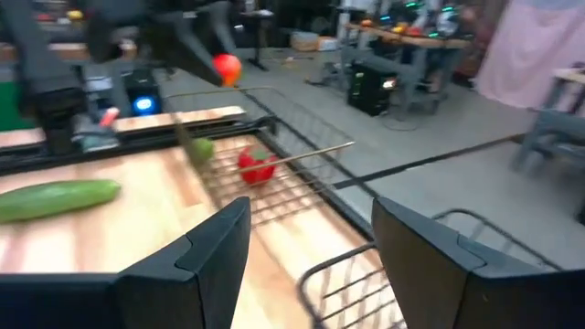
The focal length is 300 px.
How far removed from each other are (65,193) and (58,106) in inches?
6.14

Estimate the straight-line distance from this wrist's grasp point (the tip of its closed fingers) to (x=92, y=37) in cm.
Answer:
26.1

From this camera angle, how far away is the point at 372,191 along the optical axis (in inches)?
79.95

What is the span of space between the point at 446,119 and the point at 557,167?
113.7 cm

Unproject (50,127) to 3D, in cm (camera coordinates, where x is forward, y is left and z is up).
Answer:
(49.7, 40.7, 5.8)

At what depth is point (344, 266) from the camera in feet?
1.288

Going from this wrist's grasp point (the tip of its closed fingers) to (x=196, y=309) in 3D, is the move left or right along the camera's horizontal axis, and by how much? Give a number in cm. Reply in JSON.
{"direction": "left", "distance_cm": 2.9}

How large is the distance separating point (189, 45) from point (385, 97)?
3.245 meters

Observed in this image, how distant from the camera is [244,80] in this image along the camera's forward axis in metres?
3.943

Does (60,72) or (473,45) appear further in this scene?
(473,45)

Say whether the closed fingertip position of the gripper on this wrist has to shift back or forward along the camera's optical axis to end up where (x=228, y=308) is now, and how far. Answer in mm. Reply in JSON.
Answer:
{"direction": "back", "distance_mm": 30}

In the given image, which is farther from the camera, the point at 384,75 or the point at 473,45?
the point at 473,45

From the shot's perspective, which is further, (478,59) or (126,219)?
(478,59)

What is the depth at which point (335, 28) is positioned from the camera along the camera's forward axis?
536.6 centimetres

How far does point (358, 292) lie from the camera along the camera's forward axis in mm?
359

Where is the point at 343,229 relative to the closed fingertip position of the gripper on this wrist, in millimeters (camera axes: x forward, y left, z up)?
(344, -68, -85)

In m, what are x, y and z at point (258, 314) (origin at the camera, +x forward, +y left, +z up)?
(0.324, 0.036, -0.167)

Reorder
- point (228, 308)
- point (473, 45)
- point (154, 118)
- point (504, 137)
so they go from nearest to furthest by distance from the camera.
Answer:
1. point (228, 308)
2. point (154, 118)
3. point (504, 137)
4. point (473, 45)

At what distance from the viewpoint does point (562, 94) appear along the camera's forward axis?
210.0cm

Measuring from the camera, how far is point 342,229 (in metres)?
0.453

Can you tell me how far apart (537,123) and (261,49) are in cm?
396.0

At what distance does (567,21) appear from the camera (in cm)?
327.2

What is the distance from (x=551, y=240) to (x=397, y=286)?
230.4 centimetres

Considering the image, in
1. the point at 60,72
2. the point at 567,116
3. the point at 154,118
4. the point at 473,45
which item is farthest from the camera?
the point at 473,45

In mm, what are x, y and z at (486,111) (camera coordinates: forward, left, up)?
(3850, -2550, 666)

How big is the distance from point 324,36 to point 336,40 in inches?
9.83

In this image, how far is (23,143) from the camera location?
1.862 ft
